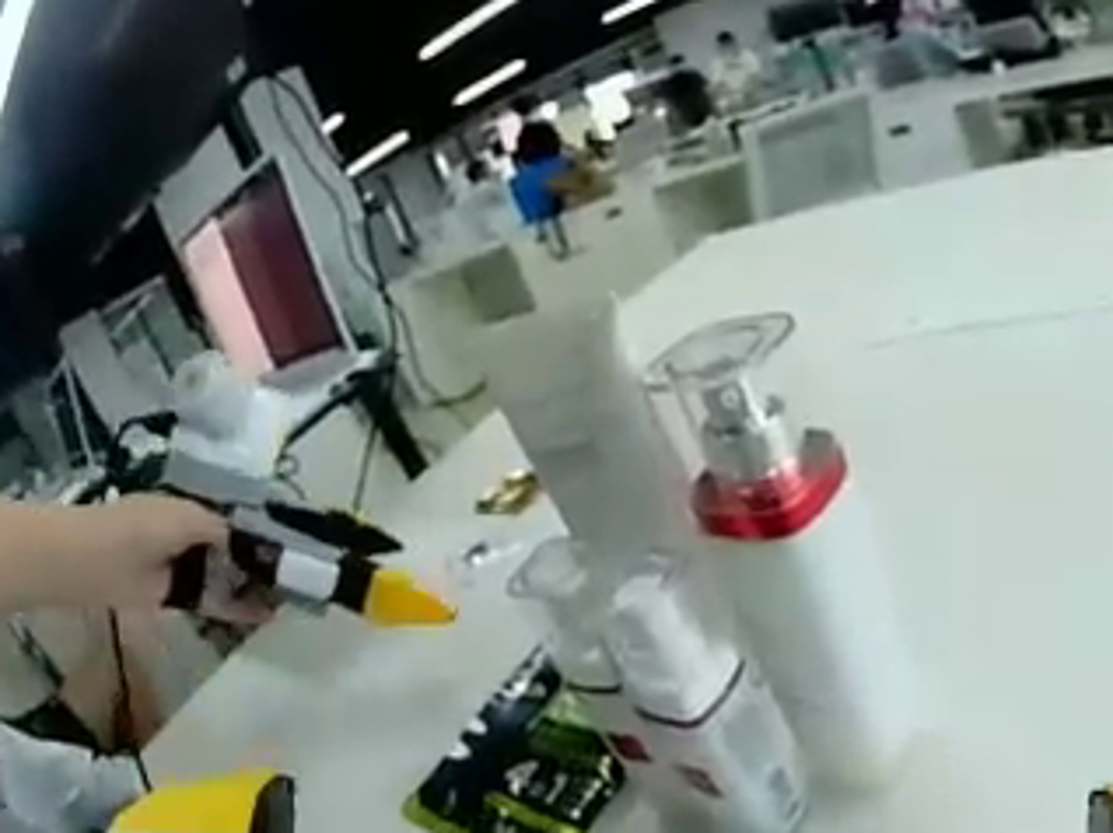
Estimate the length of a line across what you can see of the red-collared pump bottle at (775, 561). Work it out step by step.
Physical span ≈ 4.6 cm
Endpoints: (714, 582), (870, 530)
Span in pixels = sqrt((870 - 714)^2 + (582 - 530)^2) = 164 px
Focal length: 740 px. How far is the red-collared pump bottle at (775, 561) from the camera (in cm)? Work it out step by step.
Distance from the camera = focal length * physical span / span in pixels = 740 * 4.6 / 164 = 20.8 cm
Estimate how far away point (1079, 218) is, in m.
0.672
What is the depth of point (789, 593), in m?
0.197
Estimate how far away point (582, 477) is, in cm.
22.8
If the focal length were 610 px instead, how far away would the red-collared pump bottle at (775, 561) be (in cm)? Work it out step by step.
Distance from the camera = focal length * physical span / span in pixels = 610 * 4.6 / 164 = 17.1 cm
